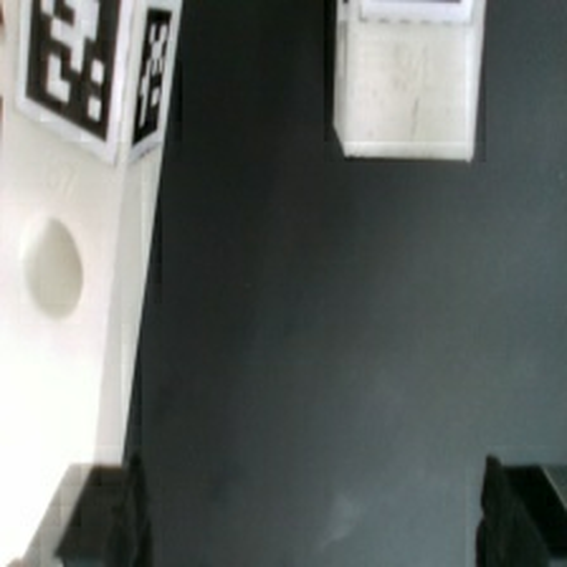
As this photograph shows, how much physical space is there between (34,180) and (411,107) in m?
0.092

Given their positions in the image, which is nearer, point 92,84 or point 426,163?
point 92,84

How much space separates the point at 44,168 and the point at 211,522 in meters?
0.092

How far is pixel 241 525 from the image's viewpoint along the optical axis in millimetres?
153

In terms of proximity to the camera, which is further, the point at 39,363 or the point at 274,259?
the point at 274,259

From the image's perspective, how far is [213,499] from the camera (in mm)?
151

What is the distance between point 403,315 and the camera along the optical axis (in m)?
0.135

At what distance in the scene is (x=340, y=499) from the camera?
0.491ft

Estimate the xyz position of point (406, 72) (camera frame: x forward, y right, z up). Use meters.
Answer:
(0.092, 0.027, 0.027)

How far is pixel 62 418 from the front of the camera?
0.111 metres

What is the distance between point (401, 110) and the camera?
0.306ft

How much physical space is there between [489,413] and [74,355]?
0.134 metres

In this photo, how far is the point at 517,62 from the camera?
119 mm

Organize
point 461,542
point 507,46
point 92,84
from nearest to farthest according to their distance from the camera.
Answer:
point 92,84, point 507,46, point 461,542

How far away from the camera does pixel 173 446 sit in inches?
5.78

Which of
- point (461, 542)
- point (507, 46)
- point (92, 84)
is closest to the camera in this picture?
point (92, 84)

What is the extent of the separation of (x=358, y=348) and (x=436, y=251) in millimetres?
31

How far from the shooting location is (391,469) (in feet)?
0.481

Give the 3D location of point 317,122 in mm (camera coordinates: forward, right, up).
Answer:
(124, 9, 27)

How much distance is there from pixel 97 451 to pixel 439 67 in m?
0.108

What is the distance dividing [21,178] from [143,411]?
0.063m

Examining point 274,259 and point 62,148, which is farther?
point 274,259

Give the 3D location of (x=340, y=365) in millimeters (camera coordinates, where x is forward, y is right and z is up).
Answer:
(139, 18, -17)
